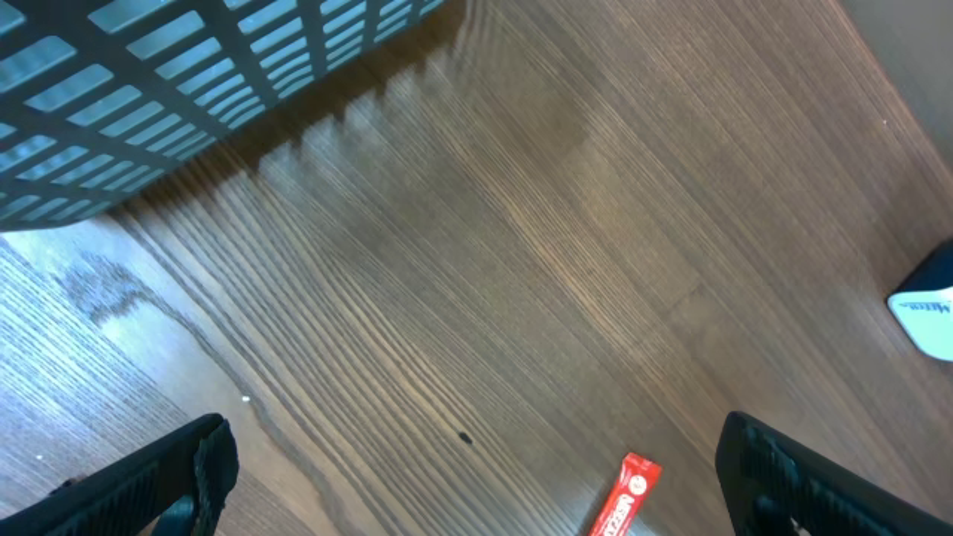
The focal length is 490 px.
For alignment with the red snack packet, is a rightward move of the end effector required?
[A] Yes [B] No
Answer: [A]
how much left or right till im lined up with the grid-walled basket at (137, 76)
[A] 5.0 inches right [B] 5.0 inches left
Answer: [B]
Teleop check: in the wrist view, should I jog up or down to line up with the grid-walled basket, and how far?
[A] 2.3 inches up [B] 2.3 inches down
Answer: [A]
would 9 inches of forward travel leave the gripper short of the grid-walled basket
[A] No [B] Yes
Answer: [A]
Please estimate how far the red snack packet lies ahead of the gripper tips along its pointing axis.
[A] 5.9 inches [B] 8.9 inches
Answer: [B]
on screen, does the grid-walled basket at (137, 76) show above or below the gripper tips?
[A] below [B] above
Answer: [B]
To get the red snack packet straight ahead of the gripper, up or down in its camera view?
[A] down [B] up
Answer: [A]
